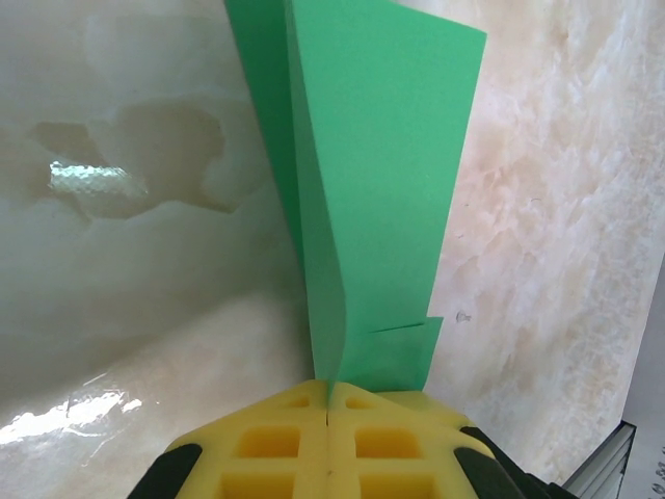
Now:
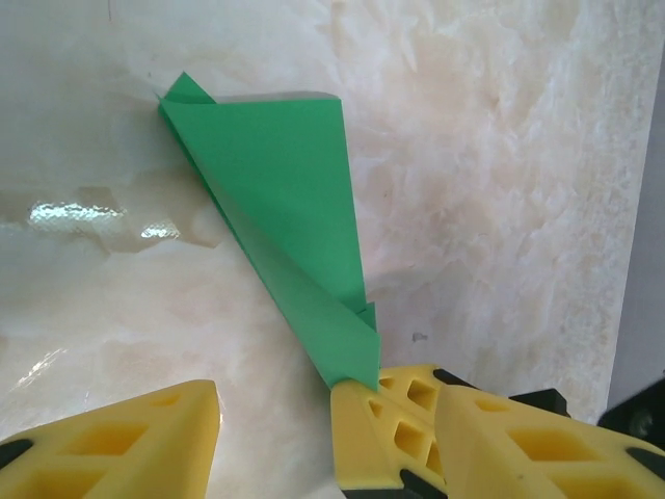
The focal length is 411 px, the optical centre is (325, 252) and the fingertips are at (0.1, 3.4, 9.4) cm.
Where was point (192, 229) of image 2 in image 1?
[202, 187]
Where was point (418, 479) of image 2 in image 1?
out of view
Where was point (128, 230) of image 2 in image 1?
[115, 185]
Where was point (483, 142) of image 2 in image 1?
[546, 88]
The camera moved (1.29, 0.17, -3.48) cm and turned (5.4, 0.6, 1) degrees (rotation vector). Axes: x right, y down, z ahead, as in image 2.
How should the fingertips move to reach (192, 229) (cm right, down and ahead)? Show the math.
Match in image 1: (202, 187)
Lens distortion: small
With the camera's turn undone = (202, 187) rotated by (-5.4, -0.6, -1) degrees = (198, 228)
Parallax in x = 198 - 192 = 6 px, too small to triangulate
Depth ≈ 13.9 cm
Right of the camera = (x - centre x) × depth / focal length = (192 - 325) × 13.9 / 411 = -4.5 cm
Down from the camera = (y - centre y) × depth / focal length = (229 - 252) × 13.9 / 411 = -0.8 cm
From the fingertips = (right, down, depth) - fingertips = (-4.5, -0.8, 13.9) - (0.1, 3.4, 9.4) = (-4.6, -4.2, 4.5) cm
Between the fingers? no
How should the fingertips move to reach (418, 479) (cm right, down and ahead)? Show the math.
Match in image 1: out of view, so can't triangulate
Depth ≈ 12.4 cm
Right of the camera = (x - centre x) × depth / focal length = (418 - 325) × 12.4 / 411 = 2.8 cm
Down from the camera = (y - centre y) × depth / focal length = (479 - 252) × 12.4 / 411 = 6.8 cm
From the fingertips = (right, down, depth) - fingertips = (2.8, 6.8, 12.4) - (0.1, 3.4, 9.4) = (2.7, 3.4, 3.0) cm
Between the fingers? no
